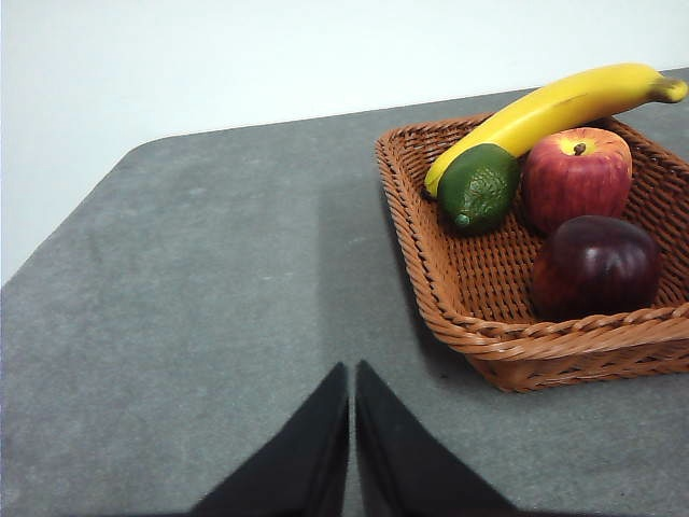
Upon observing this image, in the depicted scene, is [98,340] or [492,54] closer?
[98,340]

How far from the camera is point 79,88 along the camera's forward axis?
65.9 cm

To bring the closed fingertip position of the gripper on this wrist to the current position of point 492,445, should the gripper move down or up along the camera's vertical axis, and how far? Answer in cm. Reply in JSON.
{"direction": "down", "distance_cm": 5.8}

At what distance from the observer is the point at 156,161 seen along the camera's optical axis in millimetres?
628

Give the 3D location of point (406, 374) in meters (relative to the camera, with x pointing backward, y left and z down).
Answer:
(-0.275, -0.030, 0.065)

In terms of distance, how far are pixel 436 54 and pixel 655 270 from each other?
0.513 metres

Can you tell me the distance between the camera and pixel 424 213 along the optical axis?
378mm

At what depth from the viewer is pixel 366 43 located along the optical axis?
2.150 feet

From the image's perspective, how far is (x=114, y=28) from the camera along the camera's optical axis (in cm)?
62.5

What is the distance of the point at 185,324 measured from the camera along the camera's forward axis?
334 mm

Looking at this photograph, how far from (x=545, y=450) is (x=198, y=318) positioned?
0.230 metres

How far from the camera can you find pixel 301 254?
394 mm

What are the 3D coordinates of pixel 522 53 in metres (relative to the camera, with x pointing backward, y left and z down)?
(-0.676, -0.234, -0.283)

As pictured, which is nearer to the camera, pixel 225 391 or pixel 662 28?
pixel 225 391

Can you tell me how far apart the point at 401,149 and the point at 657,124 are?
0.312m

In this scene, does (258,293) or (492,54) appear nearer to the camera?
(258,293)

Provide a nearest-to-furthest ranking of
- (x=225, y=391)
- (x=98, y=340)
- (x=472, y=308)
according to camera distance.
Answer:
(x=225, y=391) → (x=472, y=308) → (x=98, y=340)

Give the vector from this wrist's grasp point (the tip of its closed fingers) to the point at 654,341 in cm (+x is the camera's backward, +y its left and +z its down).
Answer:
(-7.8, -12.3, 0.4)

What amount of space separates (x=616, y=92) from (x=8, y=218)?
81.2 centimetres

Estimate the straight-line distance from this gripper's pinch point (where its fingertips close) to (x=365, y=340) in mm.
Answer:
179

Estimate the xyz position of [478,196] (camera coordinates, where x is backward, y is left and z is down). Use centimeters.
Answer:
(-34.0, -8.8, -4.4)

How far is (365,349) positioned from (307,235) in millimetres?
153

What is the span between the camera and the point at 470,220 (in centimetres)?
34.3

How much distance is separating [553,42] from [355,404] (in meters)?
0.618

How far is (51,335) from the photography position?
1.120 ft

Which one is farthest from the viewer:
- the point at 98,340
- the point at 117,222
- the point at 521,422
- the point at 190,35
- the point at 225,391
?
the point at 190,35

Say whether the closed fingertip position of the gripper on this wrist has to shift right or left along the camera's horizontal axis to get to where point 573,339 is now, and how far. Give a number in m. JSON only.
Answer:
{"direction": "right", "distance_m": 0.089}
